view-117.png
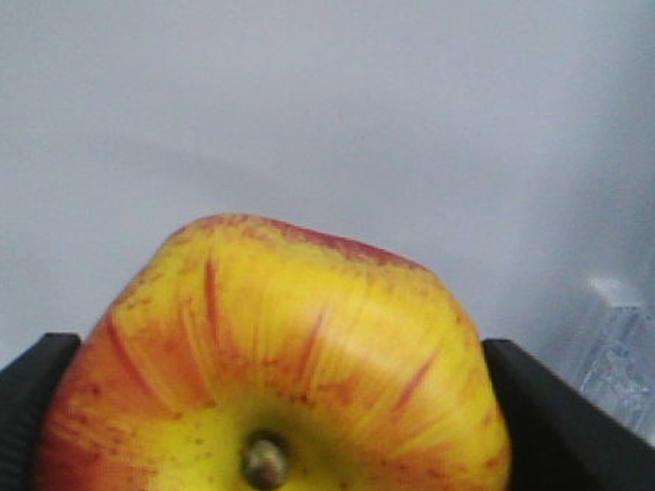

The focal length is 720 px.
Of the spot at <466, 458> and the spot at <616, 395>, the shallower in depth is the spot at <466, 458>.
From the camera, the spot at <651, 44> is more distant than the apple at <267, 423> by 7.9 cm.
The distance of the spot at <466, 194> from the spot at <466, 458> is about 10.8 cm.
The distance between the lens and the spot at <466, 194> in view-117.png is 19.6 cm.
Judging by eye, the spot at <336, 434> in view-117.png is 9.5 cm from the camera.
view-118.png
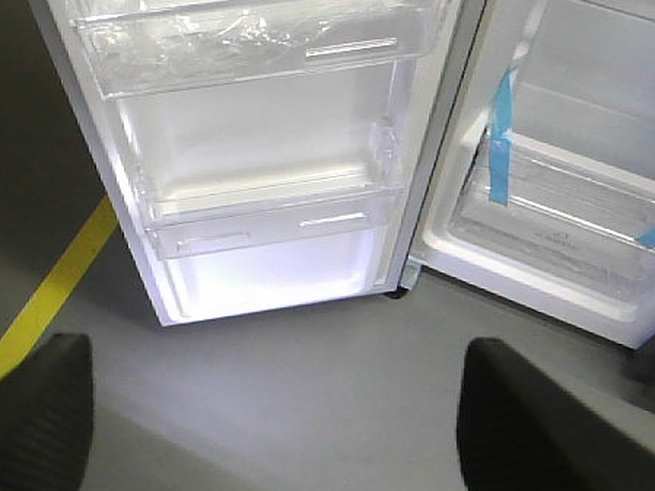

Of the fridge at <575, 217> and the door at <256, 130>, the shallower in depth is the door.
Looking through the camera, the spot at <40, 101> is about 152.5 cm away.
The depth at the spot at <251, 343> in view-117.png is 9.3 cm.
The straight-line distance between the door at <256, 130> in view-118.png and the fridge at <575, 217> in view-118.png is 51.3 cm.
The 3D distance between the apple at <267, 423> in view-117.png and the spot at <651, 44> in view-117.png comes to 13.6 cm.
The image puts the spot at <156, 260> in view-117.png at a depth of 10.5 cm.
